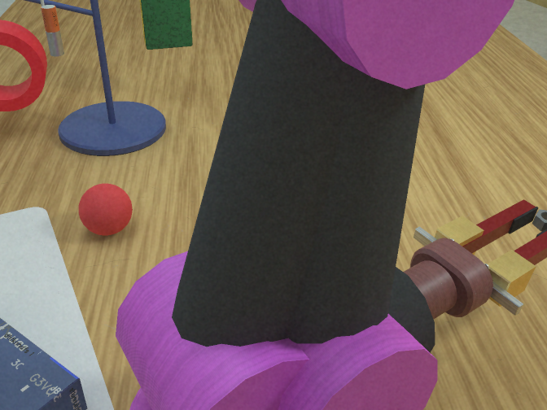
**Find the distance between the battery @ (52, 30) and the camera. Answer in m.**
Approx. 0.604 metres.

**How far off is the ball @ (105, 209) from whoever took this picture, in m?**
Approx. 0.616 metres.

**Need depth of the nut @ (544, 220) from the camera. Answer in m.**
Approx. 0.526 metres.

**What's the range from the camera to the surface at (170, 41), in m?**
Approx. 0.857 metres.

